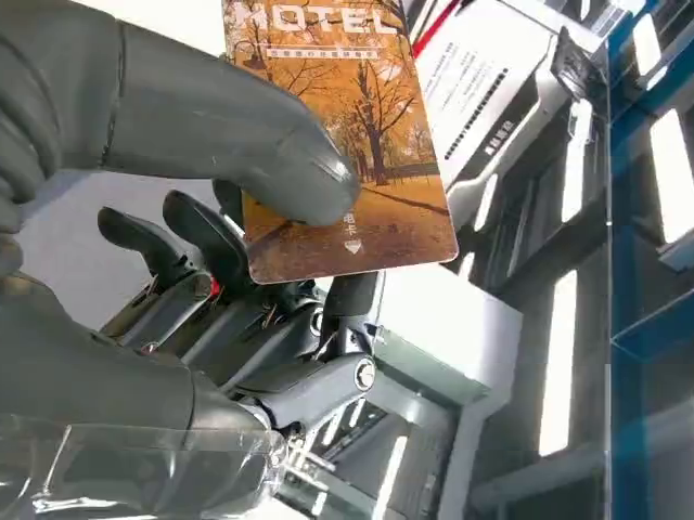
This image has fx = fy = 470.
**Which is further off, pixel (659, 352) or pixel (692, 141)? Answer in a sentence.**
Of pixel (659, 352) and pixel (692, 141), the one sitting further away is pixel (692, 141).

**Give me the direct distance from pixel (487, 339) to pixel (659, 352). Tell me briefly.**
Going straight from pixel (487, 339) to pixel (659, 352) covers 1.37 meters.

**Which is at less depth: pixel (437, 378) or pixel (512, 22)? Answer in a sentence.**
Comparing how far pixel (437, 378) and pixel (512, 22) are from the camera, the nearer is pixel (437, 378).

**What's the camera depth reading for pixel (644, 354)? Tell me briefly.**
Judging by eye, pixel (644, 354) is 2.40 meters from the camera.

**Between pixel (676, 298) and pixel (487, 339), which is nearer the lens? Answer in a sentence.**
Of the two, pixel (487, 339) and pixel (676, 298), the one nearest the camera is pixel (676, 298).

